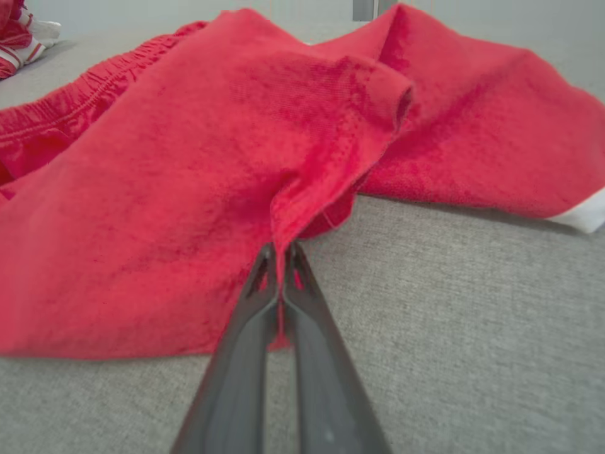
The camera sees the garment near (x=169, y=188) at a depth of 4.1 inches.
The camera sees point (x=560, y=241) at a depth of 5.0 inches.
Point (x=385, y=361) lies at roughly 4.2 inches from the camera.
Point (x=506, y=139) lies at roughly 5.2 inches from the camera.
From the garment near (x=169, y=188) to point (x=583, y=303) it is 5.8 inches.
